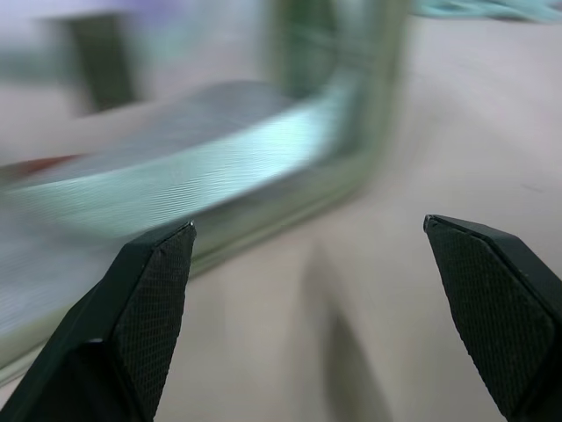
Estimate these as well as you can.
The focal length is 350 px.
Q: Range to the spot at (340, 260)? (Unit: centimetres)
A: 16
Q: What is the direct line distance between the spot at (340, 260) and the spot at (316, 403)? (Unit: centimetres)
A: 7
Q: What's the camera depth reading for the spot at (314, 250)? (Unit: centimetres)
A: 17
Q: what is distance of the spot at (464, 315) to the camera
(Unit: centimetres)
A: 8
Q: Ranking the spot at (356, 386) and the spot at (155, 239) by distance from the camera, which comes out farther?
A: spot at (356, 386)
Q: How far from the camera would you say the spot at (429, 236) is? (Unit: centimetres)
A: 10
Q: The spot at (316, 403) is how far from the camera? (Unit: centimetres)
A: 12
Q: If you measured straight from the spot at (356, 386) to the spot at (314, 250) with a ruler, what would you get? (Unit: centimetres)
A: 7
